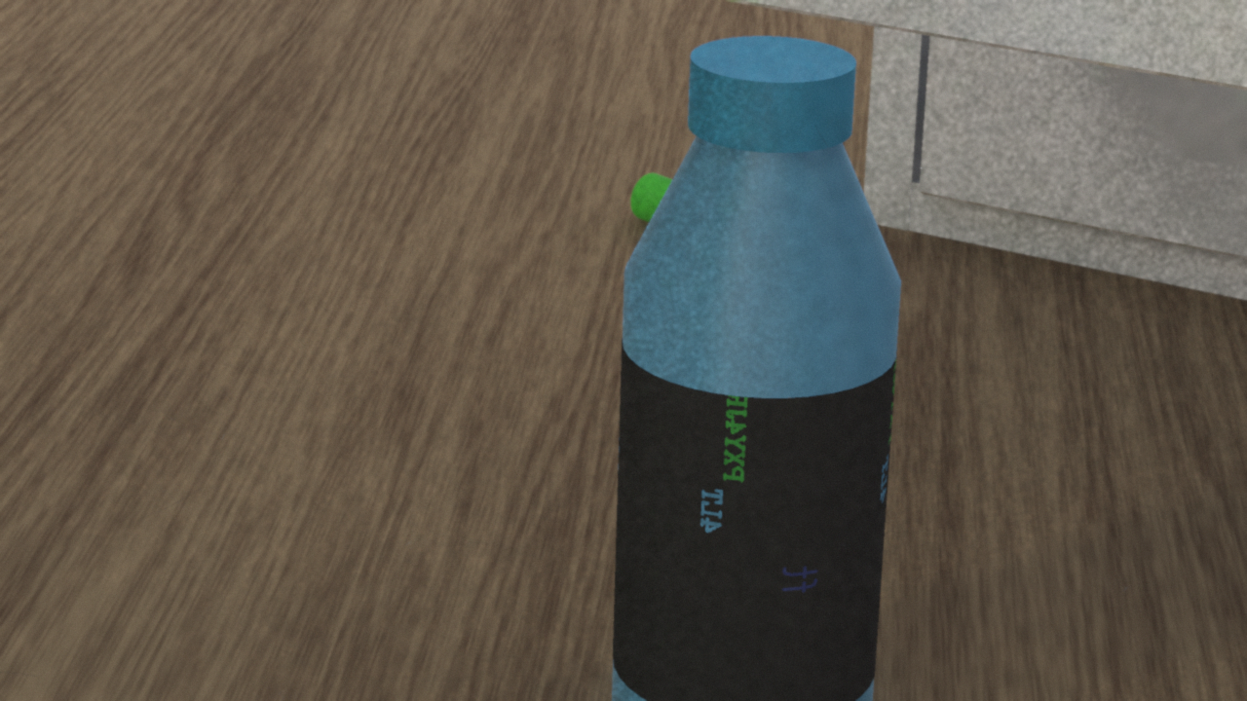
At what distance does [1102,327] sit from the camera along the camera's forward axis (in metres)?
0.774

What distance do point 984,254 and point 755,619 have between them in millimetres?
318

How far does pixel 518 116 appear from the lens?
0.937 meters

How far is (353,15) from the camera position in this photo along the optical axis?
1.047m

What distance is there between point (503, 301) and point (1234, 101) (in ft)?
0.674

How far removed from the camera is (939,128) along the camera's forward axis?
0.814 meters

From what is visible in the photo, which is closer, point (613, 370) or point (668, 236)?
point (668, 236)

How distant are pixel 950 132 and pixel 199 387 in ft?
0.765

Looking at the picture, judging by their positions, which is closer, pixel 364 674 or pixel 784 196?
pixel 784 196

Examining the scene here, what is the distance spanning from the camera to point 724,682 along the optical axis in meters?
0.533

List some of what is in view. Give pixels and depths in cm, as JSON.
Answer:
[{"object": "bottle", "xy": [756, 396], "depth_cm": 51.1}]

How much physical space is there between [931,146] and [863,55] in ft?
0.672

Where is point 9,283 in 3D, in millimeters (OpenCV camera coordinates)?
(-169, -18, 782)

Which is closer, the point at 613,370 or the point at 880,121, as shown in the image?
the point at 613,370

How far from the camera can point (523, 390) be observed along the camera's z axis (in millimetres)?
722

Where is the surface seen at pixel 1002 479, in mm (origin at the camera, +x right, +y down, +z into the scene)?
(91, 31, 679)

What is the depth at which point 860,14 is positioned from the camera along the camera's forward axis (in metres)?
0.594

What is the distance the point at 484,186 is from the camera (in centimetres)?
87.0
